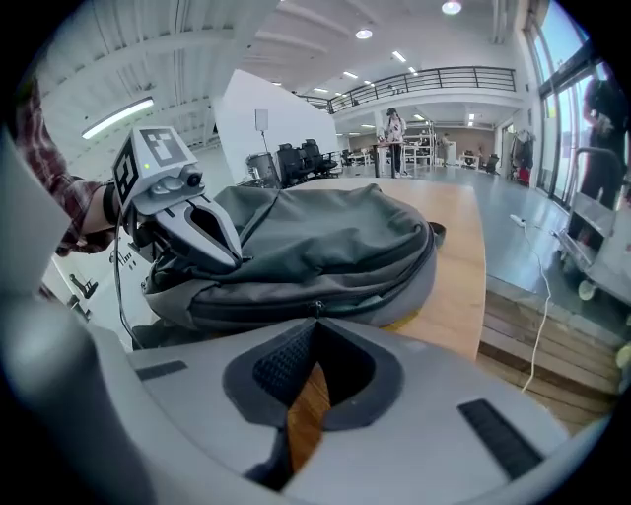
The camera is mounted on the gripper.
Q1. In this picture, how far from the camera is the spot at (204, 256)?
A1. 0.13 meters.

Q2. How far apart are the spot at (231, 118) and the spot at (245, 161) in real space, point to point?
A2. 1.00 meters.

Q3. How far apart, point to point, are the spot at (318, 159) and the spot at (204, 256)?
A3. 4.00 meters.

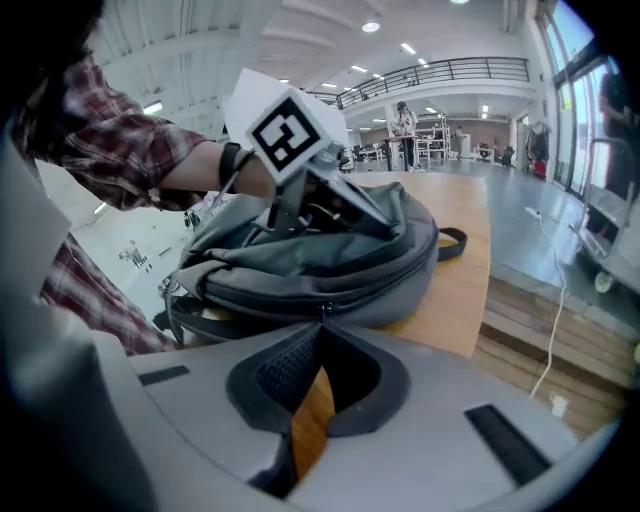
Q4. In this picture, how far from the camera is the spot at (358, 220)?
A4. 0.17 meters.

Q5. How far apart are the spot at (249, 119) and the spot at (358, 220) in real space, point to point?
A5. 3.96 meters.

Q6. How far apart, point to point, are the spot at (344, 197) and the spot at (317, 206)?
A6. 0.03 meters.

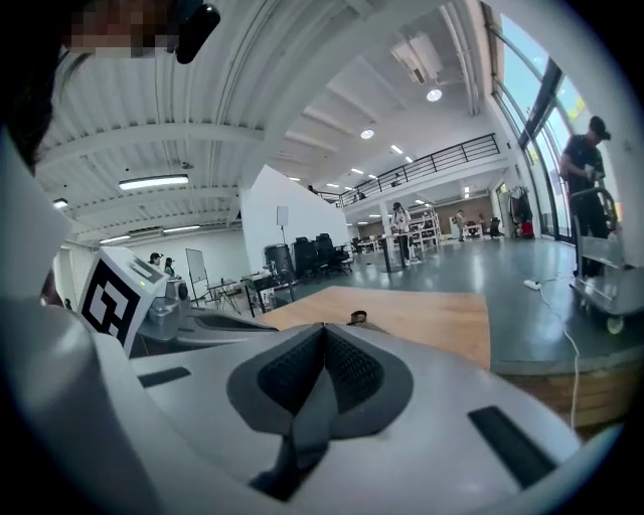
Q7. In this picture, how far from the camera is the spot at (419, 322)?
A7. 0.49 meters.

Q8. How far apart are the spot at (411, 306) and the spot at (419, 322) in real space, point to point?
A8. 0.14 meters.

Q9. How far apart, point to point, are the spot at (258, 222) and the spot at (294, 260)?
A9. 1.31 meters.

